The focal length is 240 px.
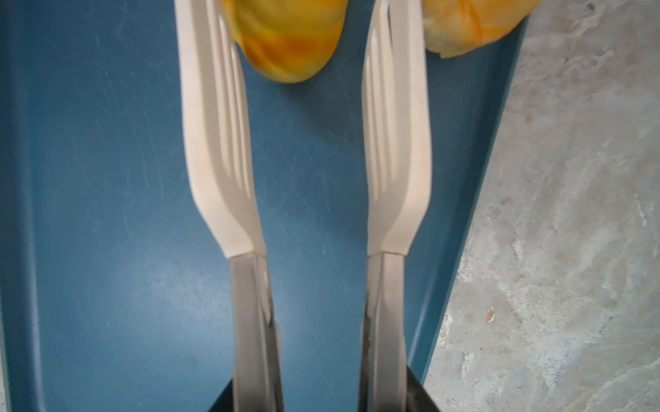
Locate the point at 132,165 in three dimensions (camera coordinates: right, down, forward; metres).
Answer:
(-0.112, -0.021, 0.132)

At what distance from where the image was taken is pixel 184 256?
0.468 ft

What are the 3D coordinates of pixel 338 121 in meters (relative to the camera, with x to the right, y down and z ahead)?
(0.004, -0.045, 0.143)

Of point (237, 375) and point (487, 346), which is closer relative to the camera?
point (237, 375)

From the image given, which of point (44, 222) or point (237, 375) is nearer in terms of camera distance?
point (237, 375)

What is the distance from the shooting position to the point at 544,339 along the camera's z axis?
192 mm

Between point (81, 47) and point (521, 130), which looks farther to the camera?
point (521, 130)

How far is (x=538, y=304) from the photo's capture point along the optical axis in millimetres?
187

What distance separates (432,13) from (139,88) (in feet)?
0.481

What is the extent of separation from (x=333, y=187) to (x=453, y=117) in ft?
0.272

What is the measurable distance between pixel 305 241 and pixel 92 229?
0.415 feet

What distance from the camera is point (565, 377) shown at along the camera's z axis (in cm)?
20.1

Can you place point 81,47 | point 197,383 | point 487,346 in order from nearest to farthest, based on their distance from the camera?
point 81,47 → point 197,383 → point 487,346

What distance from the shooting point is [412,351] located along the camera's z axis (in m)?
0.174

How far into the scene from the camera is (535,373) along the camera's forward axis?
197 mm

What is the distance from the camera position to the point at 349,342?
16.7 centimetres

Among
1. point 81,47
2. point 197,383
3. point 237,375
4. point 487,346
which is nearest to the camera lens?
point 237,375

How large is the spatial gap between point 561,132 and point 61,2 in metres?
0.289

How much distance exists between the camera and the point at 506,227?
174 millimetres

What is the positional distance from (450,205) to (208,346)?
0.182 meters

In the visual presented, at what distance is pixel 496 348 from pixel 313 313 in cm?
14.8

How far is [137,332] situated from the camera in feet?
0.483

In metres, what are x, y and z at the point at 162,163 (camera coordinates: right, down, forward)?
(-0.096, -0.022, 0.134)
